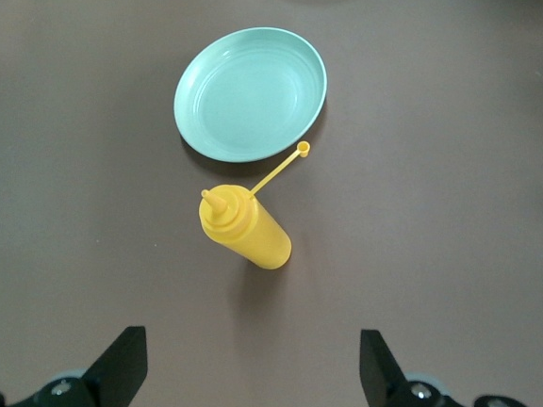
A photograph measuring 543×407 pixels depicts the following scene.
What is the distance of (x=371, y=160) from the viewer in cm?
41.6

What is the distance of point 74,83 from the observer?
570 mm

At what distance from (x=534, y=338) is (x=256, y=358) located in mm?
260

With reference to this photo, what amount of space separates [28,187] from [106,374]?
19.82 inches

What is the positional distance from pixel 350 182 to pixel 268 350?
0.201 metres

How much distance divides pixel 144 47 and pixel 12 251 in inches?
13.62

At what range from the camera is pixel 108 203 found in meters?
0.480

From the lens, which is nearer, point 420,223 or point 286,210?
point 420,223

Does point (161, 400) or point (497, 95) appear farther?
point (497, 95)

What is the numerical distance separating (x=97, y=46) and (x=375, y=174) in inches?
19.14

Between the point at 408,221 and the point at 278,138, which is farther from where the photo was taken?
the point at 278,138

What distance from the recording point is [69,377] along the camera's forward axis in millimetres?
413

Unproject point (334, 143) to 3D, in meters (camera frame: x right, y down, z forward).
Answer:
(0.075, -0.071, 0.434)

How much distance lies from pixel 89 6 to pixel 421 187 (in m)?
0.617

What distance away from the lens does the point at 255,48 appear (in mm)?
493

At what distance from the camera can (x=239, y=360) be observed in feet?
1.225

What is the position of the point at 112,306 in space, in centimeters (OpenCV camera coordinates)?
(-18.6, 12.1, 42.9)

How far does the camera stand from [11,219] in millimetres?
509

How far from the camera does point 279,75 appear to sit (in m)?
0.477

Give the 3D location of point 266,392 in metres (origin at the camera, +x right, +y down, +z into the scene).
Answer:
(-0.005, 0.186, 0.357)

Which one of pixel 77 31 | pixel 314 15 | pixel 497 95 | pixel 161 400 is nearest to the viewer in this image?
pixel 161 400

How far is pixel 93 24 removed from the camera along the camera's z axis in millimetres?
607

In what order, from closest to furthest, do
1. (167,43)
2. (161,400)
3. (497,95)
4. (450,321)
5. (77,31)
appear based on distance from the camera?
1. (450,321)
2. (161,400)
3. (497,95)
4. (167,43)
5. (77,31)
